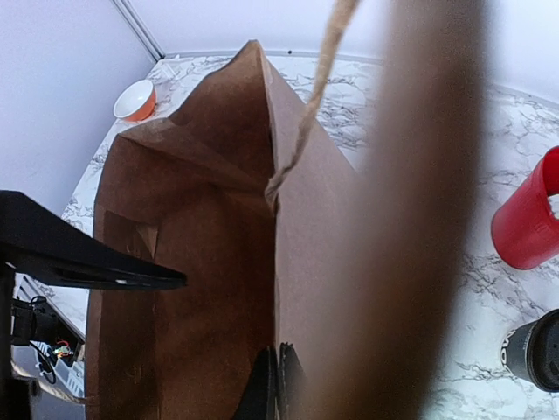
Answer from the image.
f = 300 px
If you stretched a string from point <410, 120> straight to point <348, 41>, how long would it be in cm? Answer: 23.4 centimeters
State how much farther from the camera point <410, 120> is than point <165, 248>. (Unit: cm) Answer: 27.4 centimeters
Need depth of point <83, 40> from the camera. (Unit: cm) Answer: 58.7 centimeters
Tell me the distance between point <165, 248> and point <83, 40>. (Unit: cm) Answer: 73.6 centimeters
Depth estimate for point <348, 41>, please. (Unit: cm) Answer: 55.5 centimeters
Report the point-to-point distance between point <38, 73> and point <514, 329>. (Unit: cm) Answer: 101.6 centimeters
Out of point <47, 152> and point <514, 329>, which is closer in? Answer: point <514, 329>
